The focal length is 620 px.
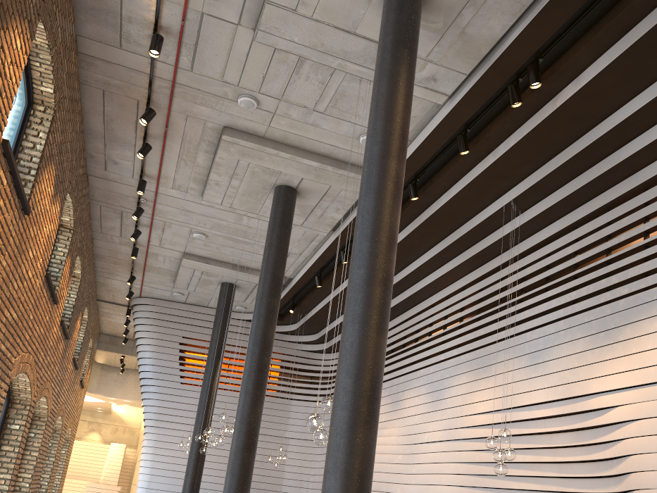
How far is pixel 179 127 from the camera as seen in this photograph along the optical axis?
30.2ft

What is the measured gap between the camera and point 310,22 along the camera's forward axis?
268 inches

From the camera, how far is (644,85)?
21.8 feet

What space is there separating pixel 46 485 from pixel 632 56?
15.8m

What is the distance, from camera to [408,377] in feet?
39.3

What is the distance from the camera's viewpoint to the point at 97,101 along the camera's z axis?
8.86 meters

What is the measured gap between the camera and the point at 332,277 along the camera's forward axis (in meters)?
13.4

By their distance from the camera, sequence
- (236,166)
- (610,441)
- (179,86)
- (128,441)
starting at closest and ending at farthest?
(610,441), (179,86), (236,166), (128,441)

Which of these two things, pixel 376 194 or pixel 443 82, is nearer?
pixel 376 194

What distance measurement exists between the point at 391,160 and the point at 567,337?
3.92 metres

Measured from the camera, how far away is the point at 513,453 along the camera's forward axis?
7.55 metres

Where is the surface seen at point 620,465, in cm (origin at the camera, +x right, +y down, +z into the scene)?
(322, 239, 659)

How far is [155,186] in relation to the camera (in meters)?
11.0

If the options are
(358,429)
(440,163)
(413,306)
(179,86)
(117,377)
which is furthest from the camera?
(117,377)

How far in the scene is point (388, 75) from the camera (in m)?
5.76

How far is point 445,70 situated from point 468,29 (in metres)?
0.64

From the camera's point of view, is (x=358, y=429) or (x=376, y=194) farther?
(x=376, y=194)

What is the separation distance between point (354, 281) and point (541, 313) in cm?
451

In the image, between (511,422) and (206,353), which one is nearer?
(511,422)

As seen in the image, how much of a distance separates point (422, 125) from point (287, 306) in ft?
28.3

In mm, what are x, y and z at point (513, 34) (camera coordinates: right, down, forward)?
(1872, -2126, 6580)

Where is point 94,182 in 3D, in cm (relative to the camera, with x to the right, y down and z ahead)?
(-413, -112, 1116)

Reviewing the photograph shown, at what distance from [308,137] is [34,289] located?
4250mm
